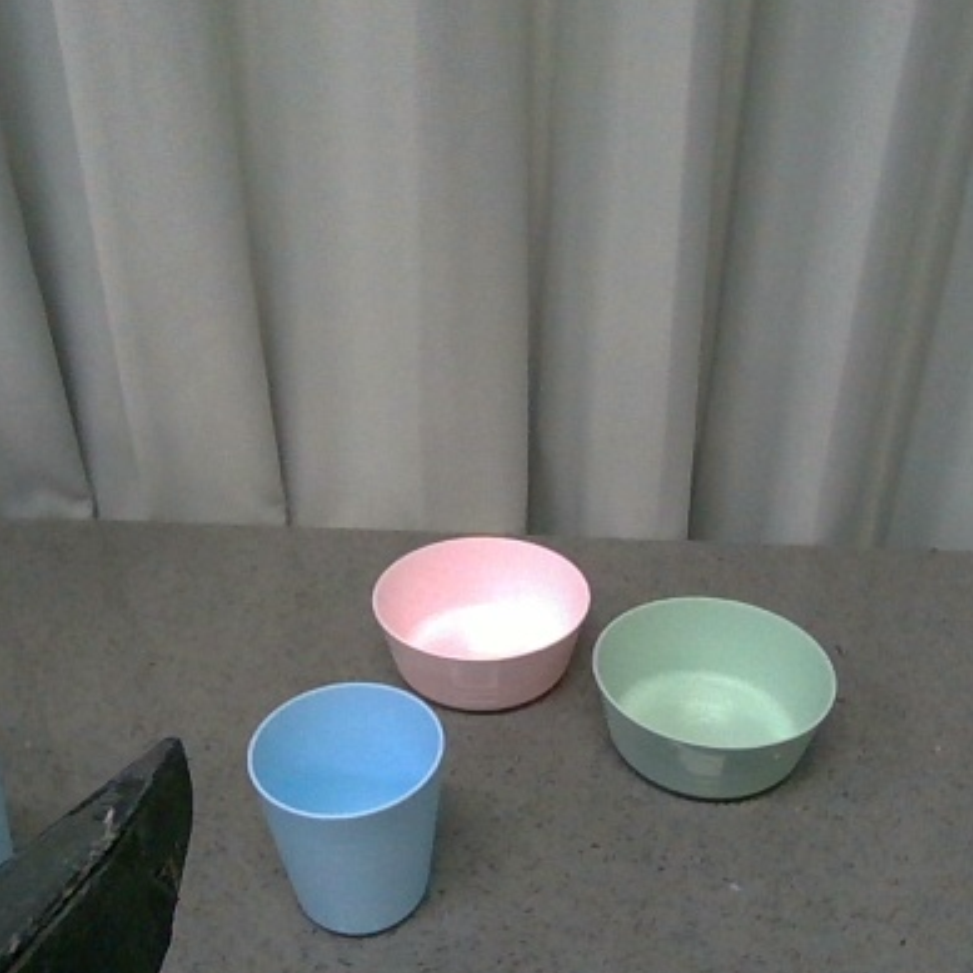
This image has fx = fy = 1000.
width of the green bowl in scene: 12 centimetres
